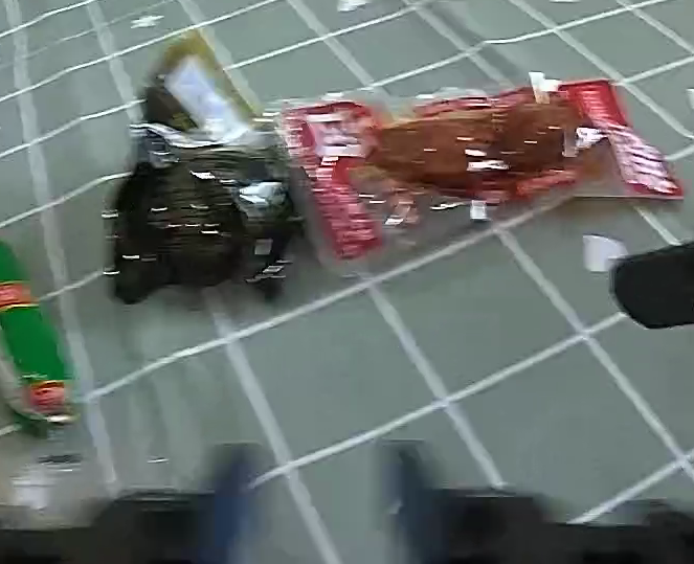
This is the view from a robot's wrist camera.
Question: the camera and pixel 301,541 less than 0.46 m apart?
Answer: yes

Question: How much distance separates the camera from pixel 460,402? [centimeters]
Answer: I'd estimate 21.3 cm.

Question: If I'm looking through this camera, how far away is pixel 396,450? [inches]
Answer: It's about 8.0 in away.

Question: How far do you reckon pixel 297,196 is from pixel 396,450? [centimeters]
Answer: 9.2 cm or so.

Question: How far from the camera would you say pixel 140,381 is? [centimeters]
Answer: 22.9 cm, roughly.

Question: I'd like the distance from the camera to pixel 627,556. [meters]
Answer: Around 0.086 m.

